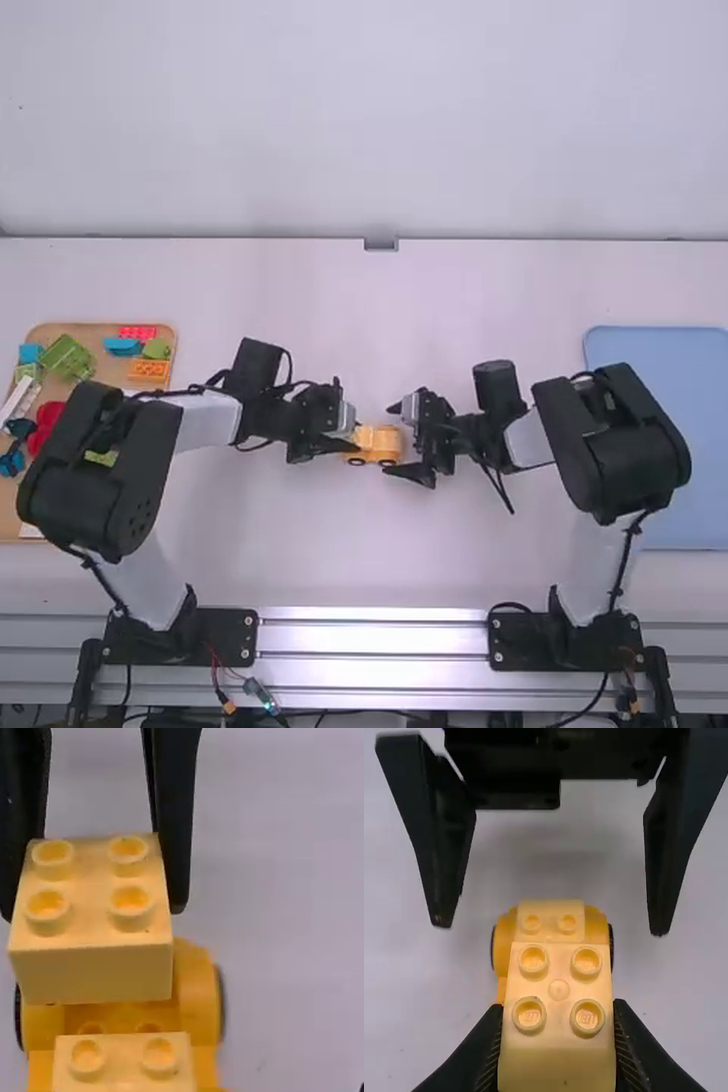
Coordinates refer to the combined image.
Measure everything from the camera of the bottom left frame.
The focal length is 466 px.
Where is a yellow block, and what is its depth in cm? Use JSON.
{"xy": [91, 973], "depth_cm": 9.4}
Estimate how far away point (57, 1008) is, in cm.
13.0
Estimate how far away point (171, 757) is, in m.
0.100
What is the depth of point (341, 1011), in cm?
16.1
